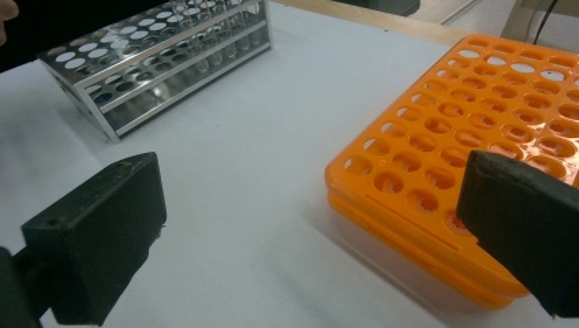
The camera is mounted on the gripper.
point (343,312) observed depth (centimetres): 18
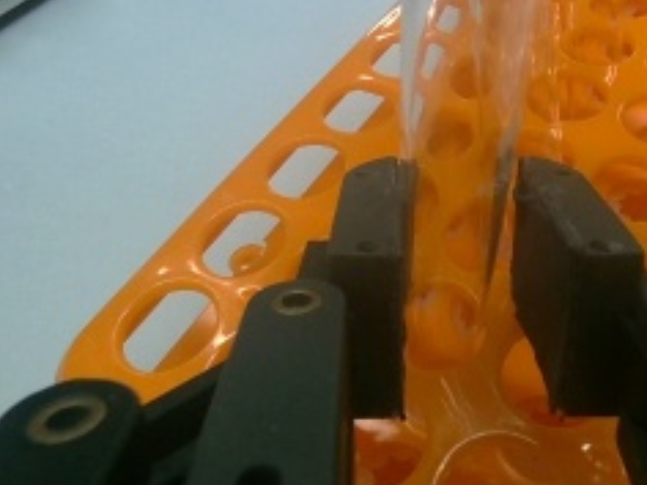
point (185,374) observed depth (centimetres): 10
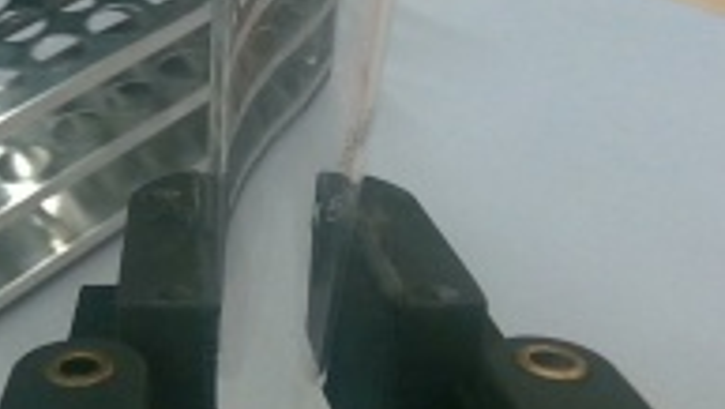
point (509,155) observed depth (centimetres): 32
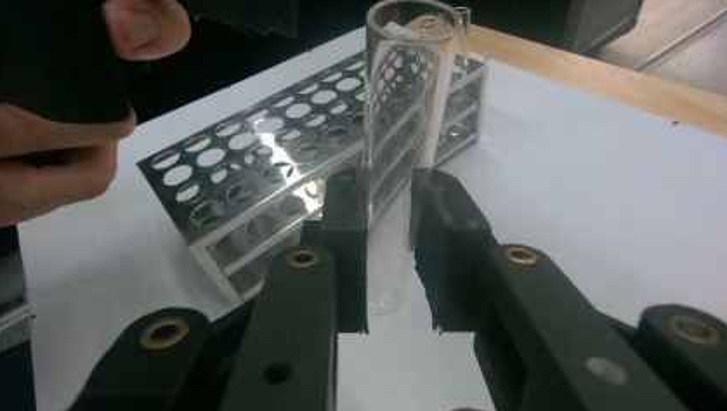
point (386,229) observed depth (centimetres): 9
